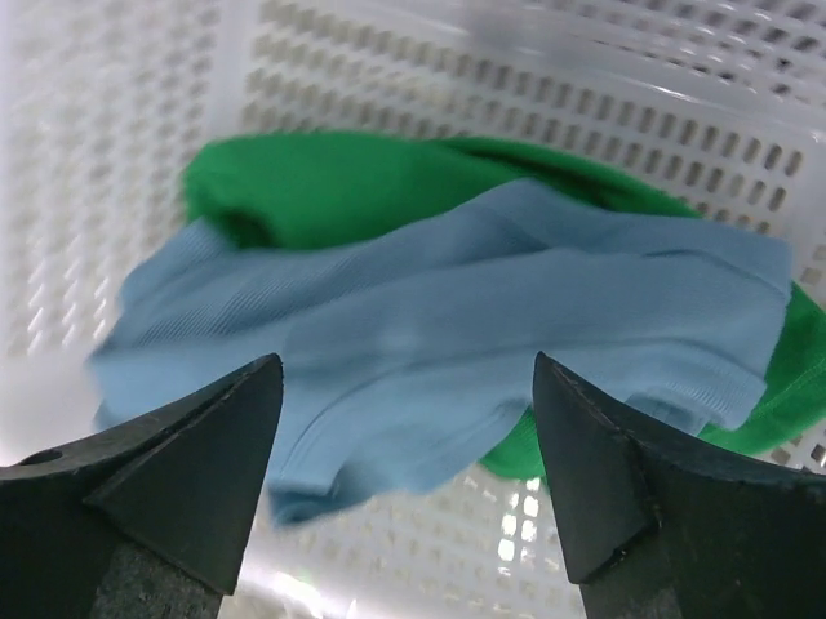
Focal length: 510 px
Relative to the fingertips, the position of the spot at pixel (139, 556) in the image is lower.
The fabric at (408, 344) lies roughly 2 cm from the fingertips.
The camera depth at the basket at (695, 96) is 22 cm.
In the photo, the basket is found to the right of the gripper.
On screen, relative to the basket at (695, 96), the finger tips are lower.
